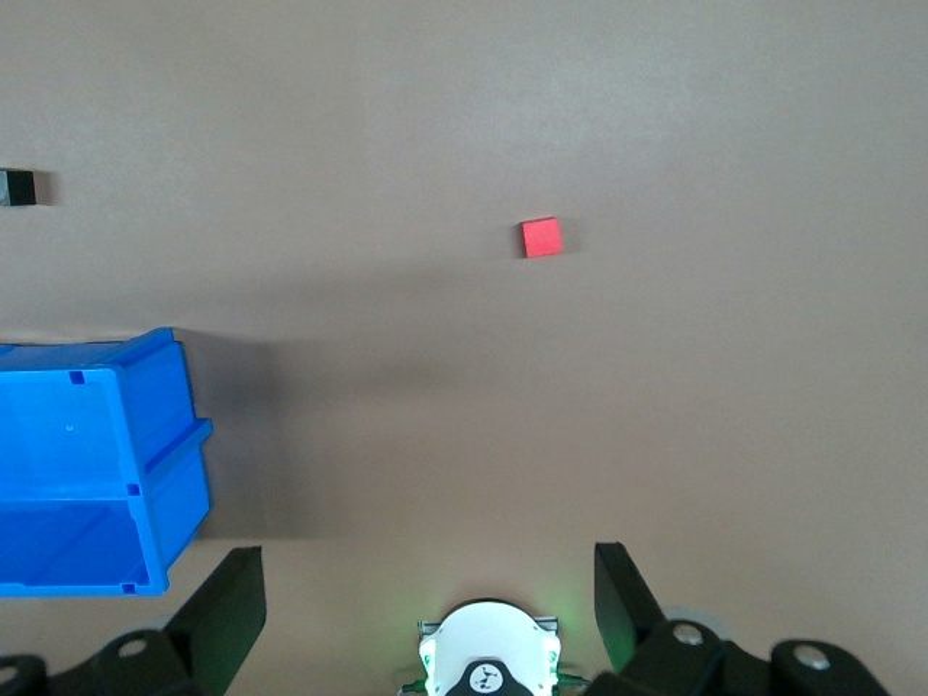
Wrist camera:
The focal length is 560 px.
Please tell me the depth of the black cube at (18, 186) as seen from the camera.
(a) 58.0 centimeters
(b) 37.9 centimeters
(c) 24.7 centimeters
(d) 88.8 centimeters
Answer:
a
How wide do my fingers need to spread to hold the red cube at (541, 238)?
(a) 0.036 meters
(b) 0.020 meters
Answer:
a
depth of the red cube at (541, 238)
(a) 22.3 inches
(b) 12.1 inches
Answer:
a
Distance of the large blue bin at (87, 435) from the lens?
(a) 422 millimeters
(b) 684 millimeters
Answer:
b
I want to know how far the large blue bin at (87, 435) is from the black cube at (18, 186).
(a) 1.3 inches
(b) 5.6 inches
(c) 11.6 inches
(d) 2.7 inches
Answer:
c
